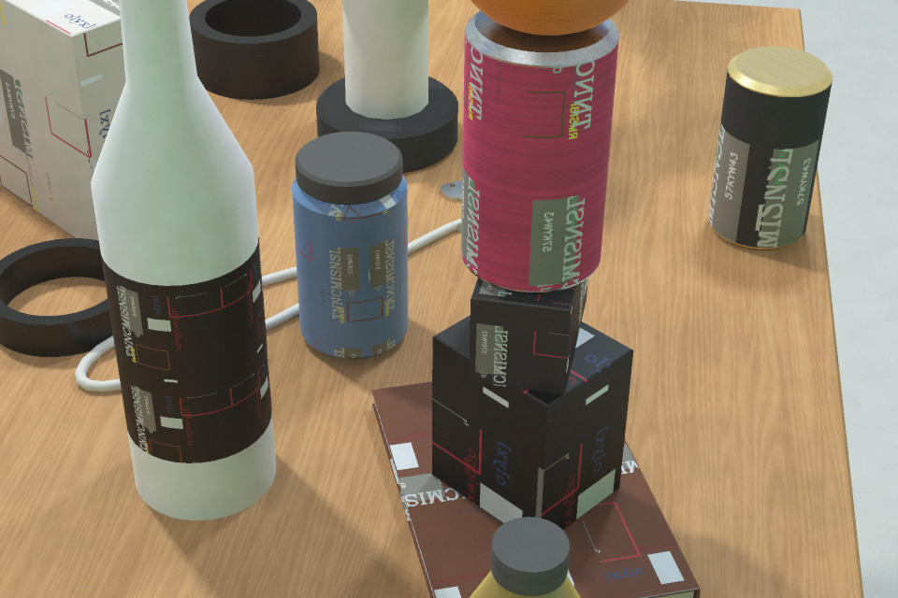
### Depth to the box @ (x=531, y=431), please.
71.4 centimeters

### Camera-to-spot at pixel (x=436, y=519) range?
76.7 centimeters

### Find the real distance, not the image one, between the can @ (x=769, y=147) and the box @ (x=531, y=431).
32.6 centimeters

### How far are the spot at pixel (x=324, y=275) and the spot at pixel (x=63, y=187) from each other?
22.9 centimeters

### From this vantage point, how far off is the spot at pixel (x=339, y=60)?
122.1 centimeters

### Between the spot at pixel (x=543, y=417) and the spot at pixel (x=324, y=275), which is further from where the shot was taken?
the spot at pixel (x=324, y=275)

### What's the as-the-crow-flies distance from the spot at pixel (x=427, y=427) to the spot at pixel (x=543, y=417)?
13.8 centimeters

### Quick one: depth of the can @ (x=769, y=147)?
94.6 centimeters

